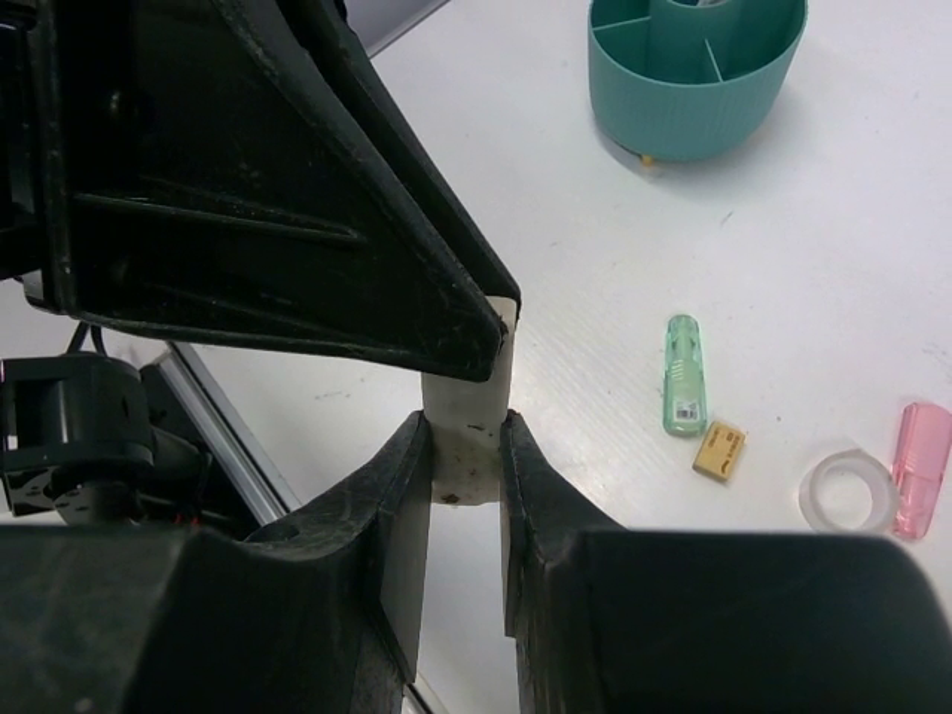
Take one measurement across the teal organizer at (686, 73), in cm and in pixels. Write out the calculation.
Real span ≈ 13.5 cm
Edges: (589, 80), (783, 80)
Span in pixels = 783 - 589 = 194 px
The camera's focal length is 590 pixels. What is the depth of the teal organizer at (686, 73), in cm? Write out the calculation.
Distance from the camera = focal length * real span / span in pixels = 590 * 13.5 / 194 = 41.1 cm
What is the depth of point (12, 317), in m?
0.51
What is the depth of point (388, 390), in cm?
43.5
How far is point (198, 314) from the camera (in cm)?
11.1
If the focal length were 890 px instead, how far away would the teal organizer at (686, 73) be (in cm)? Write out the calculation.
Distance from the camera = focal length * real span / span in pixels = 890 * 13.5 / 194 = 61.9 cm
